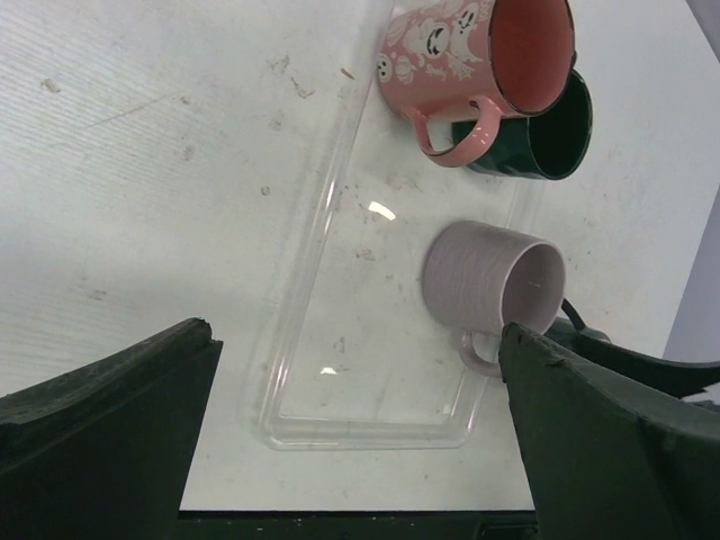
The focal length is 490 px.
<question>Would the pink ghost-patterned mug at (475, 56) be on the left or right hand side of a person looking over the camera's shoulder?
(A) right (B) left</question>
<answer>A</answer>
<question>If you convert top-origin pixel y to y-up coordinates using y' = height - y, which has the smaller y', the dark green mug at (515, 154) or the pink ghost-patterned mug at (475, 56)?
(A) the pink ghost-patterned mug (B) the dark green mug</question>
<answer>B</answer>
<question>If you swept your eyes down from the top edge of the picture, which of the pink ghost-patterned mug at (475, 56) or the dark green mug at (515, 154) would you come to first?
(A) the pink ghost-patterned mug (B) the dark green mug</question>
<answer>A</answer>
